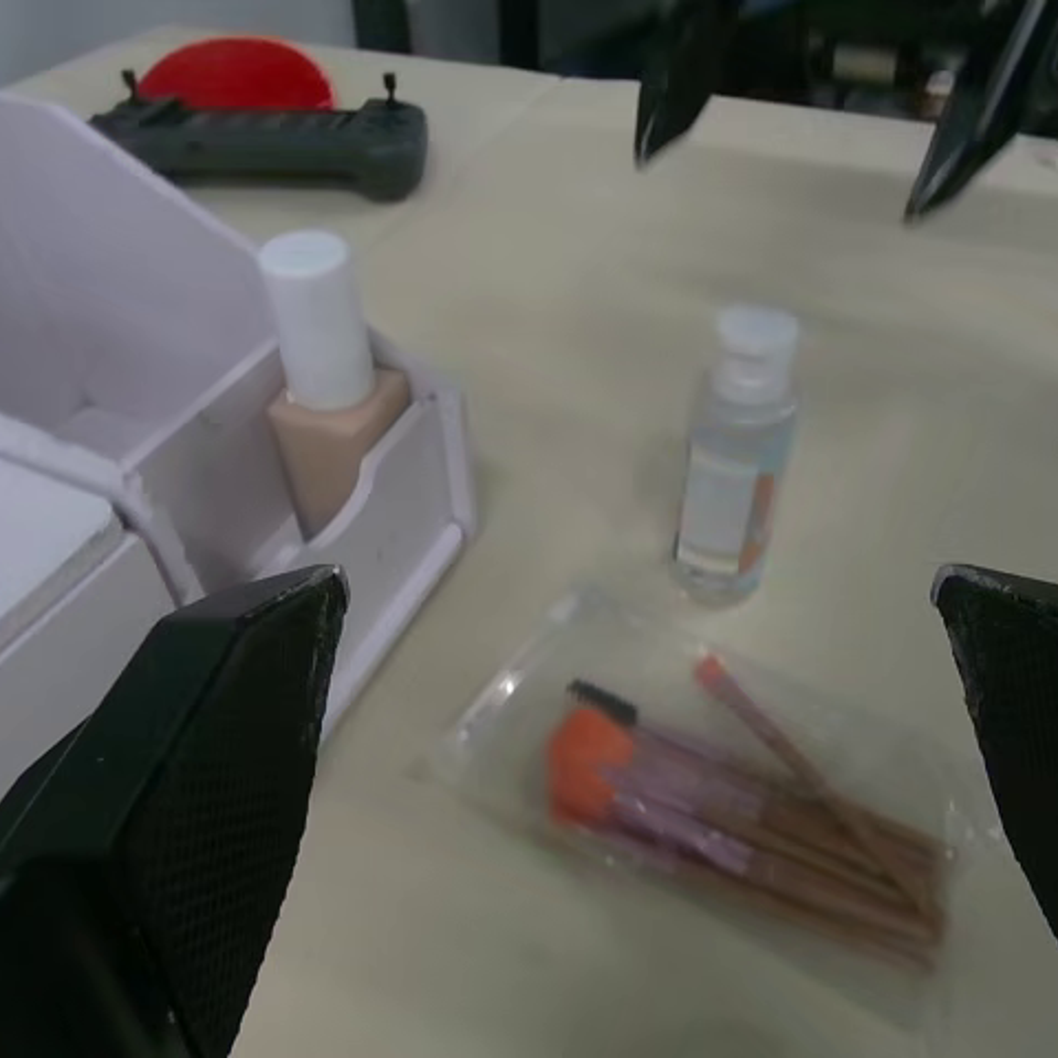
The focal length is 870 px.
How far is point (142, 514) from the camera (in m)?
0.168
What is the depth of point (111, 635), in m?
0.167
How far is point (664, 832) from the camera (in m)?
0.232
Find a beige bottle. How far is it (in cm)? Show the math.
Location: (344, 402)
Endpoints: (289, 233), (359, 470)
Size in the image = √((359 − 289)² + (470 − 233)²) = 247 px
Actual size ≈ 6.9 cm
Distance from the camera = focal length × actual size / size in the image = 870 × 6.9 / 247 = 24.3 cm
